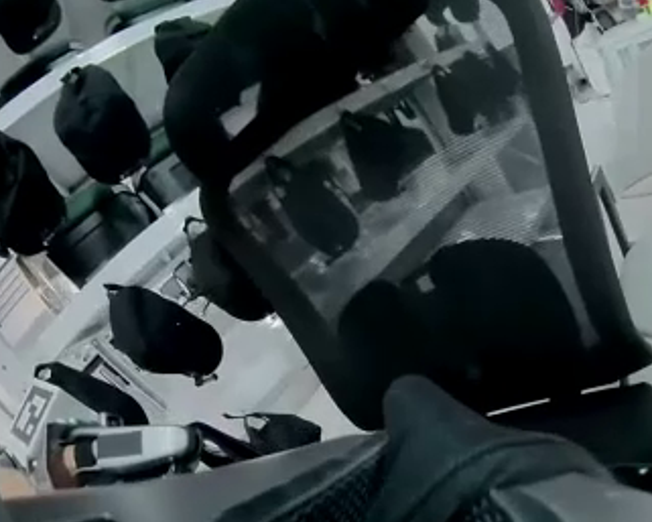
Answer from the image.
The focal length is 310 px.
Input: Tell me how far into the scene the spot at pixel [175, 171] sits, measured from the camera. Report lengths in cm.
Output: 82.8 centimeters
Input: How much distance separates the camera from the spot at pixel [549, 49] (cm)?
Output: 21.2 centimeters
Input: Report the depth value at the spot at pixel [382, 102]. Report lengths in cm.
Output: 32.1 centimeters
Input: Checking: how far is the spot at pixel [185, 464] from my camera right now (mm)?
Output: 216 millimeters
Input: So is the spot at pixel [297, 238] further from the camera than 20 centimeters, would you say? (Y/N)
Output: Y
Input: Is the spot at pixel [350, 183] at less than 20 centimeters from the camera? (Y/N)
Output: N
